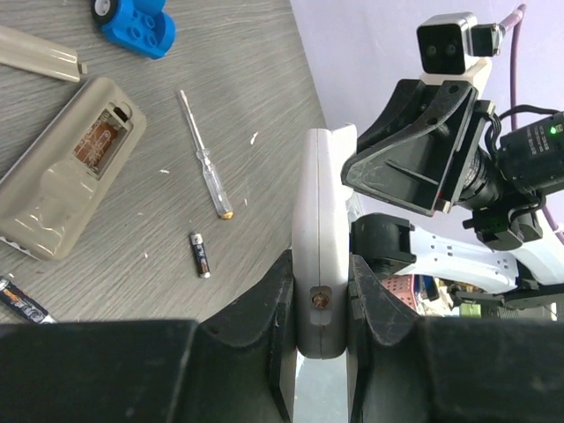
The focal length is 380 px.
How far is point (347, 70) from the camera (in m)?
0.70
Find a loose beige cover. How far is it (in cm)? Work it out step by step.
Position in the image: (24, 49)
Opposite edges: (19, 68), (30, 34)
Size in the image = √((30 − 19)² + (68 − 34)²) = 36 px
Physical size ≈ 2.3 cm
Depth = focal length × physical size ÷ size in the image = 380 × 2.3 ÷ 36 = 24.3 cm
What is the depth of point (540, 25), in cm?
60.6
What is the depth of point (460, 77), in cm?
30.4
